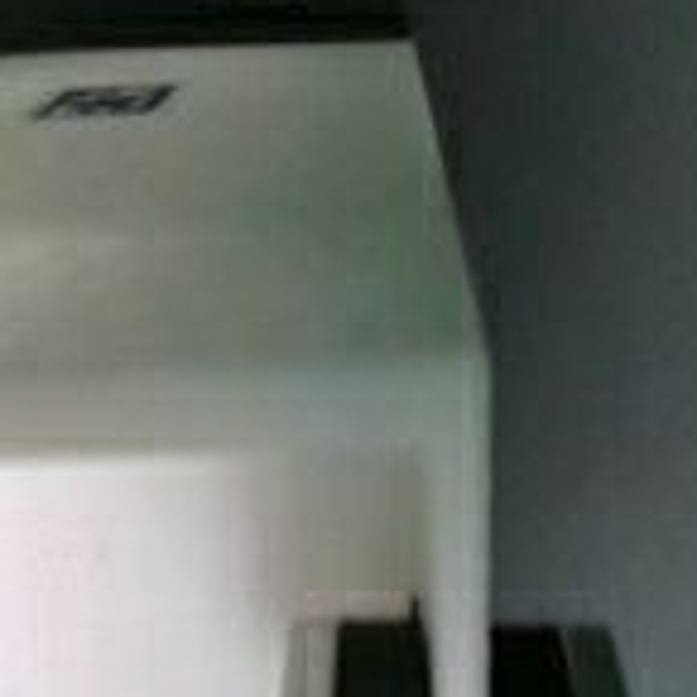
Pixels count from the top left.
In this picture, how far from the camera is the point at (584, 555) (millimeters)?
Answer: Roughly 193 millimeters.
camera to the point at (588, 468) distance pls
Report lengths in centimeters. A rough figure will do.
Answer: Roughly 19 centimeters.
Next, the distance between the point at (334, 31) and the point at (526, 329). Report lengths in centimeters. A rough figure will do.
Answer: Roughly 6 centimeters.
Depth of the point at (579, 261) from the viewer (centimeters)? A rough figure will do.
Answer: Roughly 18 centimeters.
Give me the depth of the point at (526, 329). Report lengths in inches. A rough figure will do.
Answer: Roughly 7 inches.
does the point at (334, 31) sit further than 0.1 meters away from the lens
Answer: Yep.
